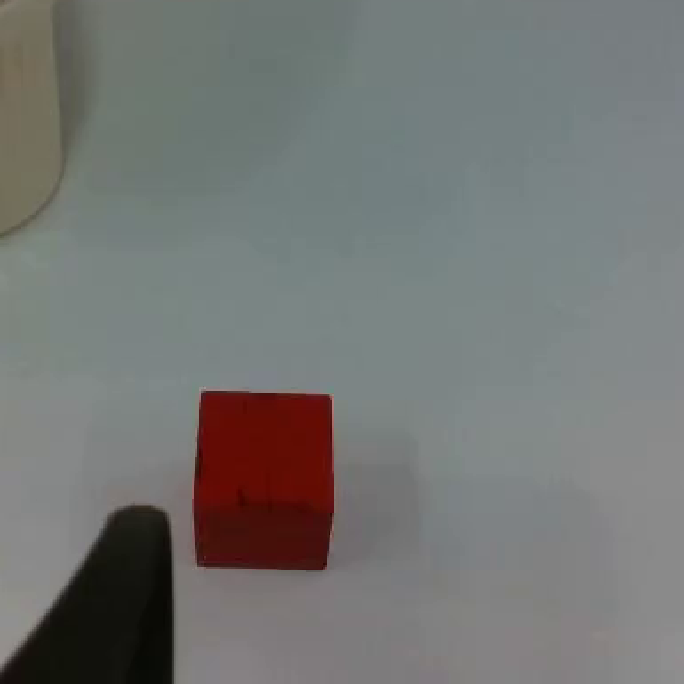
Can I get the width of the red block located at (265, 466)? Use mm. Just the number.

48

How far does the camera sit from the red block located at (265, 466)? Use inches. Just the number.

15.1

